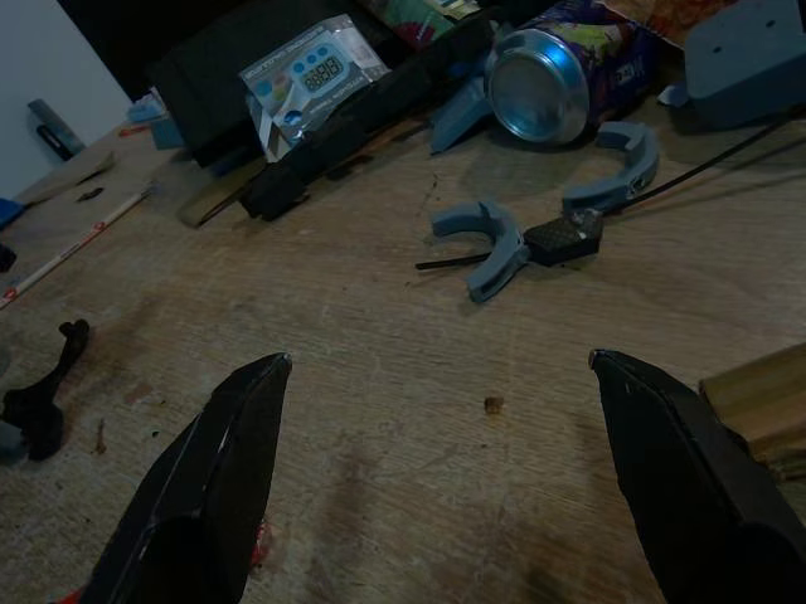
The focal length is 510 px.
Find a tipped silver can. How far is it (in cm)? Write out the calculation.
Pixel: (545, 79)
Endpoints: (537, 29), (537, 142)
Apparent size = 142 − 29 = 113 px
Real size ≈ 5.2 cm
Depth = focal length × real size ÷ apparent size = 510 × 5.2 ÷ 113 = 23.5 cm
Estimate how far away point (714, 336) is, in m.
0.151
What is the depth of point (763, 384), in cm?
12.1
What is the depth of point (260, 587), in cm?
14.3
